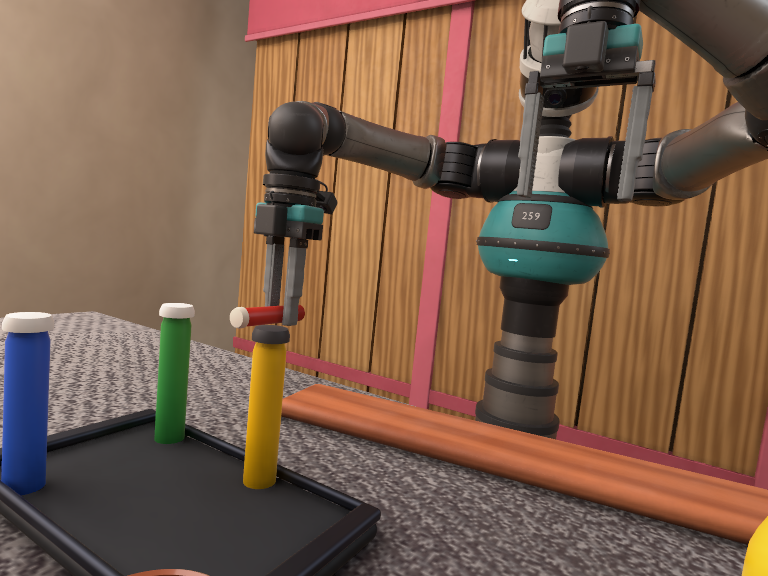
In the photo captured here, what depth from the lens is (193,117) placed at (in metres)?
2.701

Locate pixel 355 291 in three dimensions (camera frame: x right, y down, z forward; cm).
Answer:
(-13.3, 1.6, 222.4)

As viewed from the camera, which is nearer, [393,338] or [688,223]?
[688,223]

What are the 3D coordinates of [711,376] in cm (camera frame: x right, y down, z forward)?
(104.5, 28.2, 152.1)

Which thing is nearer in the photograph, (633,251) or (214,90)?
(633,251)

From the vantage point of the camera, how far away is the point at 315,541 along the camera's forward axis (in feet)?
0.846

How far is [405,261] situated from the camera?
2082 mm

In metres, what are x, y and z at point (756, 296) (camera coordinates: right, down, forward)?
(1.138, 0.026, 1.456)

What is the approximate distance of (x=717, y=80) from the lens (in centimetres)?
149.1

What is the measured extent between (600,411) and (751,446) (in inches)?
16.96

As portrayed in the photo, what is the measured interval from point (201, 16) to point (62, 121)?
101.6 cm

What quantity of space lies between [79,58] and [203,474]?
8.265 feet

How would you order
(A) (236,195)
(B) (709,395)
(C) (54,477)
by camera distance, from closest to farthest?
(C) (54,477), (B) (709,395), (A) (236,195)

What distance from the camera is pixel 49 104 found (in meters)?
2.093

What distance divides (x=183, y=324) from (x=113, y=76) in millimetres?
2489

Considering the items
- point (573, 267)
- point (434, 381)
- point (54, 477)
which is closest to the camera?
point (54, 477)

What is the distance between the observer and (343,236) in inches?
88.60

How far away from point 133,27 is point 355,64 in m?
1.148

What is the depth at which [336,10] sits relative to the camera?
2172 millimetres

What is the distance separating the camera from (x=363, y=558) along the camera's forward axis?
0.275 meters

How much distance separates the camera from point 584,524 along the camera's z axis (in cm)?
33.5

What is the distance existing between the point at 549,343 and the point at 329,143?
54.1 cm
